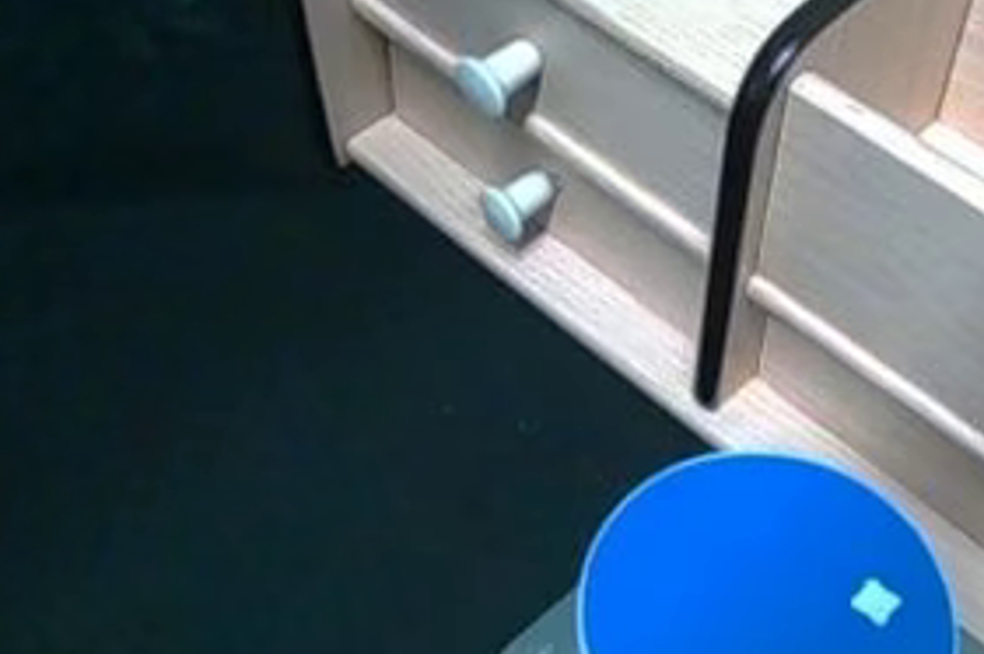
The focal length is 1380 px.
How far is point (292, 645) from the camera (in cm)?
24.3
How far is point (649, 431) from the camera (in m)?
0.275
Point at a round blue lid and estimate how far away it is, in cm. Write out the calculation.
Position in the image: (768, 627)
Opposite edges: (579, 627), (954, 627)
Apparent size = 954 - 579 = 375 px
True size ≈ 5.2 cm
Depth = focal length * true size / apparent size = 1380 * 5.2 / 375 = 19.1 cm
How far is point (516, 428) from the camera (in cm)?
27.4
